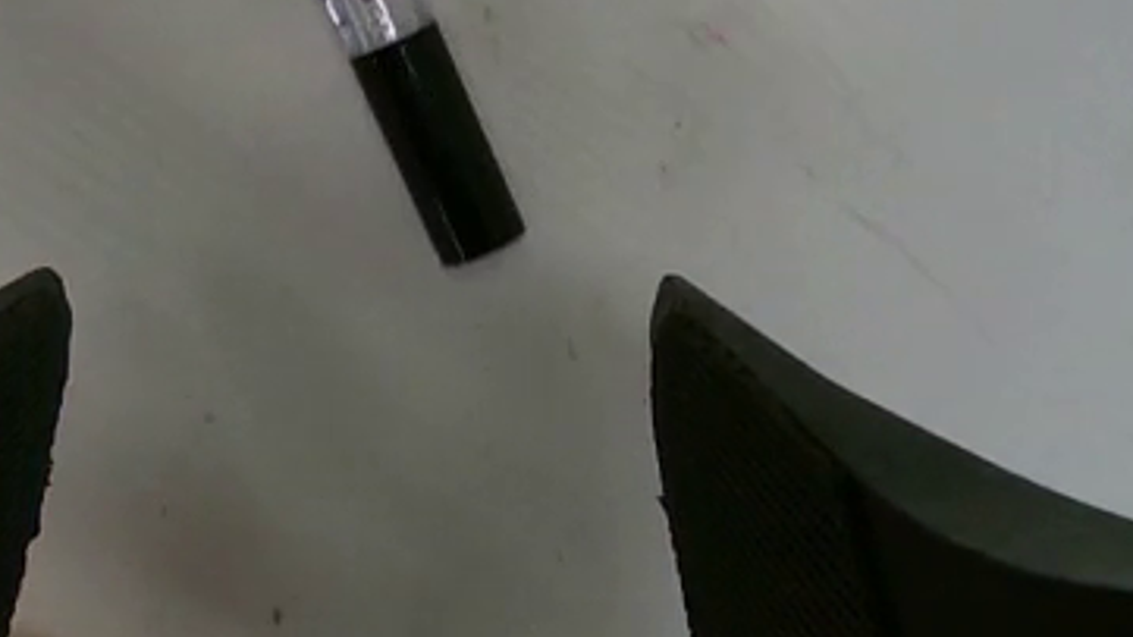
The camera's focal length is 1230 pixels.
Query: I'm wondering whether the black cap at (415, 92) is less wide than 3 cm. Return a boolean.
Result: True
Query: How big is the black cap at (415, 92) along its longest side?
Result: 3.4 cm
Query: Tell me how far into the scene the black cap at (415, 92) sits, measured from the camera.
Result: 18.0 cm
